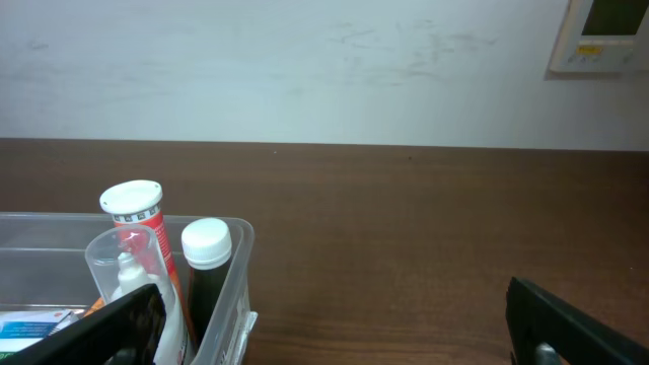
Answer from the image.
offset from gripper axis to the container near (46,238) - left 0.235 m, down 0.088 m
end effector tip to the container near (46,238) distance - 0.296 m
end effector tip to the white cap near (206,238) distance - 0.132 m
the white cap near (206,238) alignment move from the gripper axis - left 0.073 m, down 0.047 m
